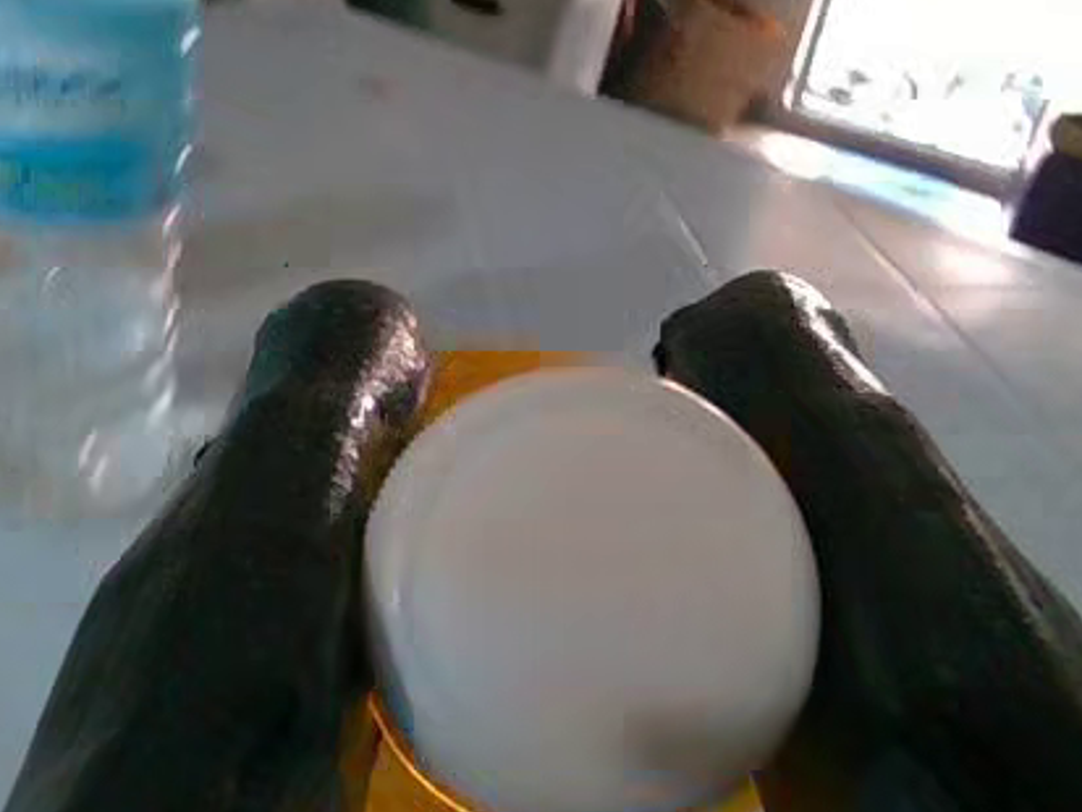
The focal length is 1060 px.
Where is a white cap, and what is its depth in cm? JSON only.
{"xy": [598, 609], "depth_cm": 6.2}
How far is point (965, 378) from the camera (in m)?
0.46
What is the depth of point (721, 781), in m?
0.06
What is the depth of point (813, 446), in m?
0.07
